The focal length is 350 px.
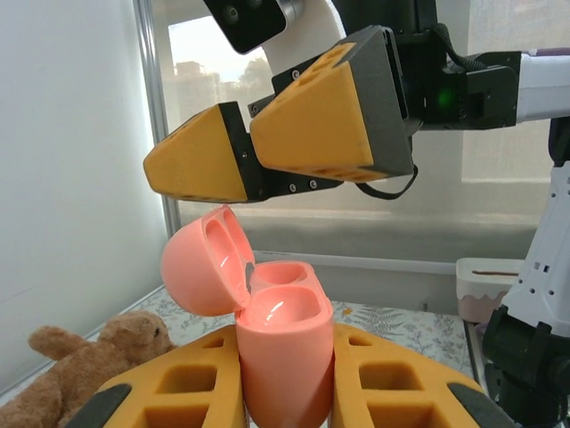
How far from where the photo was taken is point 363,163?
0.115m

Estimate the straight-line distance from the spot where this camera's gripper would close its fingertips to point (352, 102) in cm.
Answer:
7.5

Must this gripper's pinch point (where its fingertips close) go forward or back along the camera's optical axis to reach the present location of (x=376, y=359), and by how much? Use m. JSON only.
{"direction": "back", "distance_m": 0.023}

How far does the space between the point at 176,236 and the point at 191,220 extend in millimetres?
964

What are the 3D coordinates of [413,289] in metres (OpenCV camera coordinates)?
(0.317, 0.180, 0.837)

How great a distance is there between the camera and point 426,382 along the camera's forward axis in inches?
2.46

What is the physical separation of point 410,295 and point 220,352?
84.9 centimetres

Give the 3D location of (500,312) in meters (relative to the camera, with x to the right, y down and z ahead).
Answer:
(0.266, 0.119, 0.422)

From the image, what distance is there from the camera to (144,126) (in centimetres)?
90.3

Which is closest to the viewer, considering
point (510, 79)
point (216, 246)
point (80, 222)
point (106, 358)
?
point (216, 246)

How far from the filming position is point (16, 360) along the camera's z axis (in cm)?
64.6

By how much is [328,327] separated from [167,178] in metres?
0.128

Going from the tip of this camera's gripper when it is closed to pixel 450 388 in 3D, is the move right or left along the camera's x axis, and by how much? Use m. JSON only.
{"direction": "right", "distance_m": 0.028}

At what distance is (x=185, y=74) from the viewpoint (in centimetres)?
88.0

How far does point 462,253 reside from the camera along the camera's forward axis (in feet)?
2.570

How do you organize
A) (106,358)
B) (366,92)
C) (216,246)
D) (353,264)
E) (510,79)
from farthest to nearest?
1. (353,264)
2. (106,358)
3. (510,79)
4. (366,92)
5. (216,246)

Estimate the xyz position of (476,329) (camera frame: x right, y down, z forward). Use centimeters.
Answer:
(36.4, 21.5, 65.0)

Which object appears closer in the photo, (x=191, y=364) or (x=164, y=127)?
(x=191, y=364)

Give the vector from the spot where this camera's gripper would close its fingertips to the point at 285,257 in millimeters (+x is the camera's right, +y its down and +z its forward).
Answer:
(9, 79, 841)

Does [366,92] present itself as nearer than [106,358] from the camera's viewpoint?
Yes

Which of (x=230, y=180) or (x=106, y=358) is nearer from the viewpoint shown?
(x=230, y=180)

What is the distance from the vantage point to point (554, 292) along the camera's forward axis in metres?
0.377

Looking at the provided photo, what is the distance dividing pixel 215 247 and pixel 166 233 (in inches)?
37.64

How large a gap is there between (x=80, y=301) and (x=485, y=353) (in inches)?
30.30

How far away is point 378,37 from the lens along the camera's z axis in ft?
0.412

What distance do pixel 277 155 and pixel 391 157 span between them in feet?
0.139

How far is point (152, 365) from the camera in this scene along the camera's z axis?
71mm
